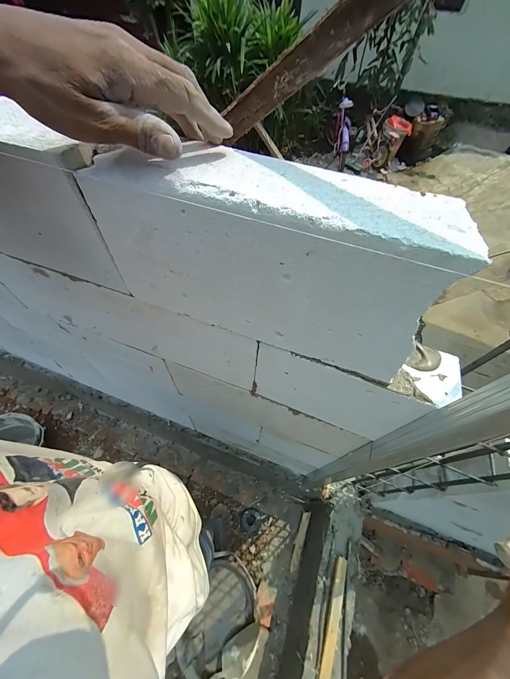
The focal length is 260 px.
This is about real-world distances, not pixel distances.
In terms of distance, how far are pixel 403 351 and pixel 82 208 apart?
1.327 ft

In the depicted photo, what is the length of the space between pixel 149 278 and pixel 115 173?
0.429 feet

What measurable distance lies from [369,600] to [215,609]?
2.429 feet

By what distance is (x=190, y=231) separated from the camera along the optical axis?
0.266 m

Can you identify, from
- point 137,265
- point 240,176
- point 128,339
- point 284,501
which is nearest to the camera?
point 240,176

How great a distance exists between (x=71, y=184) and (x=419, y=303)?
1.226ft

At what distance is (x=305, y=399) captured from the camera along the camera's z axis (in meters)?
0.480

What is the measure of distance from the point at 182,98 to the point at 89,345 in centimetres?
66.0

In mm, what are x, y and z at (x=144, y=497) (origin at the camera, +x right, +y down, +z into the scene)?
(-181, 257, 418)

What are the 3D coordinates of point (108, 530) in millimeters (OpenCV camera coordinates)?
(-169, 222, 297)

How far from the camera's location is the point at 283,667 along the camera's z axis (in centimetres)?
91.8

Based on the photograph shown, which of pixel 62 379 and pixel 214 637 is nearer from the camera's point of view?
pixel 214 637

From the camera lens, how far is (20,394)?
1.535m

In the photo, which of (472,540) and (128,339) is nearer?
(128,339)

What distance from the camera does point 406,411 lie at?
1.239 ft

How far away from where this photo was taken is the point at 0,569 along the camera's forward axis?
175mm

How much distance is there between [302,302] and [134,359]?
1.702 feet

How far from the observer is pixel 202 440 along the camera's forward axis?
1118 mm

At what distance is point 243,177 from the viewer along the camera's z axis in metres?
0.245

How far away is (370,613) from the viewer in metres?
1.143

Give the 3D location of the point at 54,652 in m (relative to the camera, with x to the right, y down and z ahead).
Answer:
(-0.122, 0.191, 0.157)

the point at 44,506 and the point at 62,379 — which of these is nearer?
the point at 44,506

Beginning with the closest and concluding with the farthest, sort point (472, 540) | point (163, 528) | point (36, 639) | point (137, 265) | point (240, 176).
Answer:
point (36, 639) → point (240, 176) → point (137, 265) → point (163, 528) → point (472, 540)
